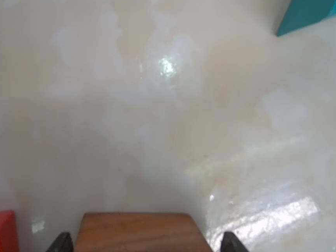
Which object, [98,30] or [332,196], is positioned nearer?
[98,30]

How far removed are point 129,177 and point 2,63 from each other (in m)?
0.063

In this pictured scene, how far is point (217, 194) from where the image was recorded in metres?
0.113

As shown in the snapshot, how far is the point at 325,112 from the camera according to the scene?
119 mm

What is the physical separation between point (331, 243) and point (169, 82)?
9.6 cm

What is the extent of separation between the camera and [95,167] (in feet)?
0.336

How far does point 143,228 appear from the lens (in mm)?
96

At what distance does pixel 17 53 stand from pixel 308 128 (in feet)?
0.400

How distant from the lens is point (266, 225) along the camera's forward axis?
0.388ft

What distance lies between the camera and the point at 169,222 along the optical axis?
102 millimetres

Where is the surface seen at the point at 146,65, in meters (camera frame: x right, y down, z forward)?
(-0.009, -0.023, 0.103)

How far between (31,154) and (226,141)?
77 mm

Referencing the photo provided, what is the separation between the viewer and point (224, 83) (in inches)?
4.31

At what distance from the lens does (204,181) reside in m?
0.111

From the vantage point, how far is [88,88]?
0.099 metres

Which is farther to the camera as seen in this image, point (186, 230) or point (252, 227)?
point (252, 227)

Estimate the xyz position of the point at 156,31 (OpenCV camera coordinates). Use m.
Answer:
(-0.005, -0.036, 0.103)

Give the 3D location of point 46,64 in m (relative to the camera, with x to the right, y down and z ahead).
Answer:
(-0.047, -0.022, 0.096)

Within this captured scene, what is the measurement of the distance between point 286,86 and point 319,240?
64 millimetres

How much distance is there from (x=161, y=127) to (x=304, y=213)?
0.071 meters

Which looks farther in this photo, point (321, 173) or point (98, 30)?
point (321, 173)
